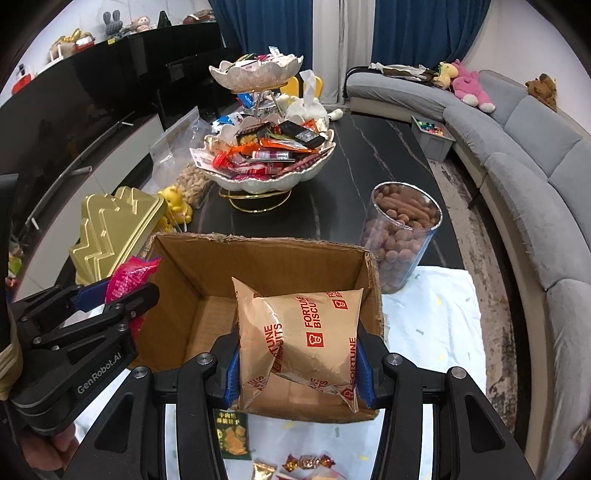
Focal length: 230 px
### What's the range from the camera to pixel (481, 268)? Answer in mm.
794 millimetres.

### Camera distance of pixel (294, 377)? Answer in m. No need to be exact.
0.09 metres.

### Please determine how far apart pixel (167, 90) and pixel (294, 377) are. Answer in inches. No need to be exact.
71 inches.

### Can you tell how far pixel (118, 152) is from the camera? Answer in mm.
909 millimetres.

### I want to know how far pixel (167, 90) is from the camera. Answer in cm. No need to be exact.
108 centimetres.

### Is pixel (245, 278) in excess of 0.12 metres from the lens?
Yep.

